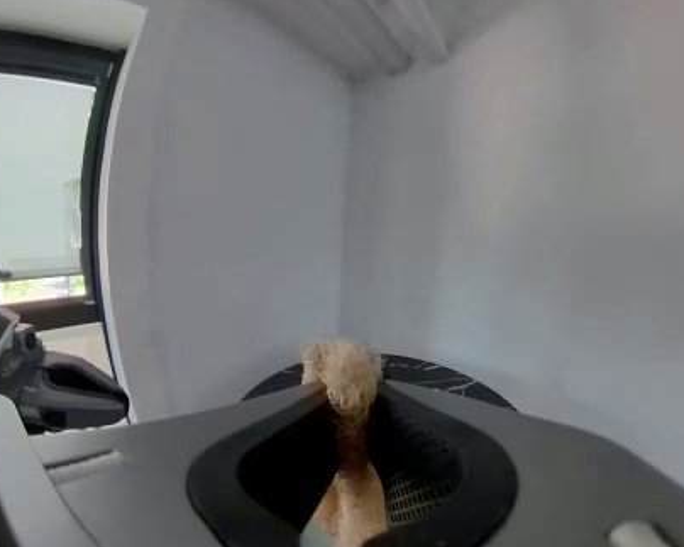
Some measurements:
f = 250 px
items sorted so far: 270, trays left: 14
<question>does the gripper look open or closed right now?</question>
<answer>it's hard to tell, since no gripper fingers are clearly visible in the photo.</answer>
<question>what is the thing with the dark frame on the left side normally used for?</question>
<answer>it looks like a window, which normally lets in light and air.</answer>
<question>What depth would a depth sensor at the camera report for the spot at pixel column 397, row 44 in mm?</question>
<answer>814mm</answer>
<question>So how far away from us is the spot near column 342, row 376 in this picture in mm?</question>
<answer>94mm</answer>
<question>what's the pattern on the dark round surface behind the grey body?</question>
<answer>it's black with thin, pale marble-like veins.</answer>
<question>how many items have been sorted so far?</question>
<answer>270 items</answer>
